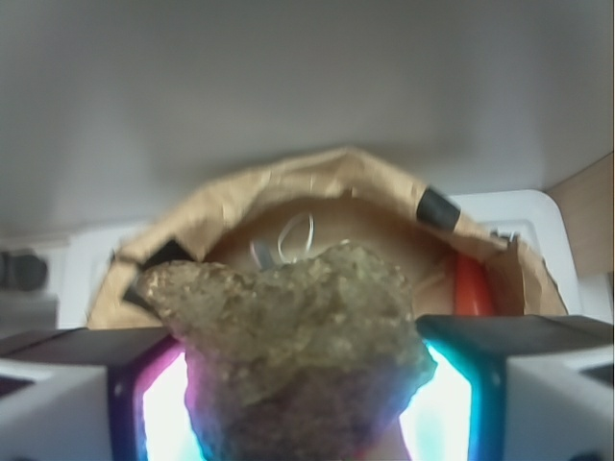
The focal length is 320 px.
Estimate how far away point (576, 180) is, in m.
0.22
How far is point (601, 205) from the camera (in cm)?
20.3
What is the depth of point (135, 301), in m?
0.14
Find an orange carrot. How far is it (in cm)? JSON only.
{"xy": [472, 282], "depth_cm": 21.8}
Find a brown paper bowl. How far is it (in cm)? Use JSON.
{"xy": [240, 198], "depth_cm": 15.8}
